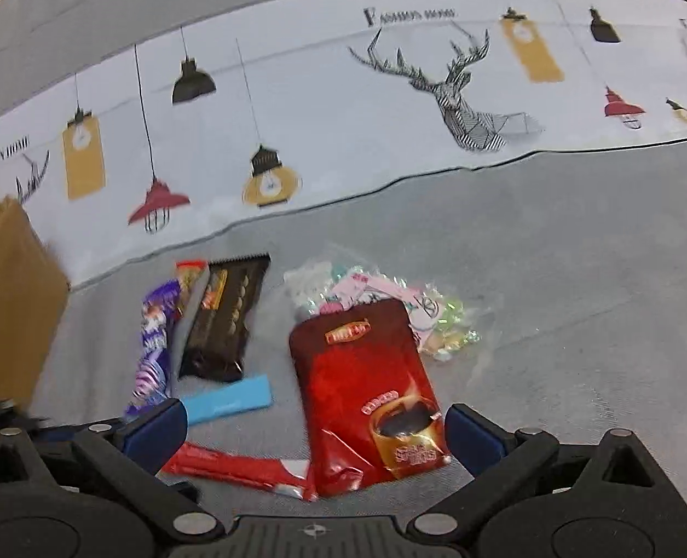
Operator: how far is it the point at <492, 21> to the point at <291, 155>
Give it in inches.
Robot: 13.5 inches
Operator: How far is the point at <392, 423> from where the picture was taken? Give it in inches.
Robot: 8.3 inches
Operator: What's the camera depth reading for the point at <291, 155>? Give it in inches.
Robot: 16.9 inches
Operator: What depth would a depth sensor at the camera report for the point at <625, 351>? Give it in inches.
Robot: 8.8 inches
